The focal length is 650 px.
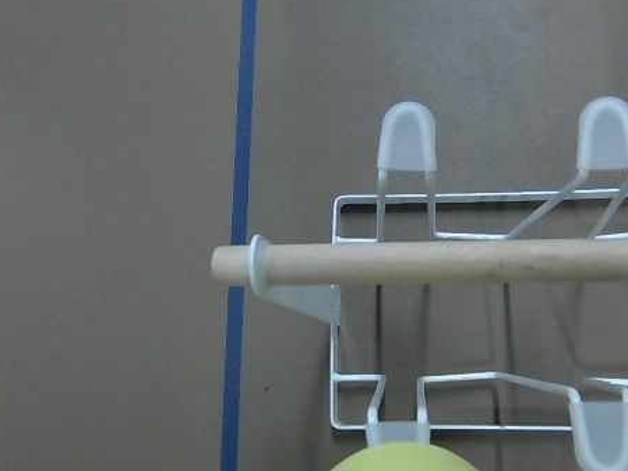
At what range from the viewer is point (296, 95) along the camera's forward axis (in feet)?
1.35

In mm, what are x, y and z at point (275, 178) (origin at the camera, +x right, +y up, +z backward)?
(-23, 35, -402)

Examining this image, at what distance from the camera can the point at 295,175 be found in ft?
1.31

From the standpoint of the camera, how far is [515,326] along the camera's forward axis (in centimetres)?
35.3

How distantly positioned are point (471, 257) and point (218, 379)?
0.752ft

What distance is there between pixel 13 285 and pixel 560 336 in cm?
33.5

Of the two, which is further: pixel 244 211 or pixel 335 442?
pixel 244 211

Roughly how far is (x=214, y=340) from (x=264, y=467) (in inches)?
3.10

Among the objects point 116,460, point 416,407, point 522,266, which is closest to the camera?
point 522,266

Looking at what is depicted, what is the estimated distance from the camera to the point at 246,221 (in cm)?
40.0

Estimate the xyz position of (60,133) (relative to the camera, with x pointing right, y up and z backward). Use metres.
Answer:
(-0.166, 0.067, -0.439)

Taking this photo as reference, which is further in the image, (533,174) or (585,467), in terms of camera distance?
(533,174)

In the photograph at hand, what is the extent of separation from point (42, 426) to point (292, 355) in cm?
15.8

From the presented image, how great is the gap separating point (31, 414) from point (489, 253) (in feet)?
1.06

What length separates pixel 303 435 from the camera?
14.39 inches

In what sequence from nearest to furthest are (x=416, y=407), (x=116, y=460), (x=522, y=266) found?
(x=522, y=266), (x=416, y=407), (x=116, y=460)

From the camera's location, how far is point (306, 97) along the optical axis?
410 millimetres

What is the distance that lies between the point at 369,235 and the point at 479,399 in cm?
11.2

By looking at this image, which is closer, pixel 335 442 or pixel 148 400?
pixel 335 442

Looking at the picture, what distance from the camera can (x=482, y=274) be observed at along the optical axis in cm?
19.4

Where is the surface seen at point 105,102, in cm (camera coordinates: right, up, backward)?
(-13.6, 8.7, -43.7)

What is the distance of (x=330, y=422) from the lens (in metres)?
0.36

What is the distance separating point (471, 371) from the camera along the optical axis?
352 mm
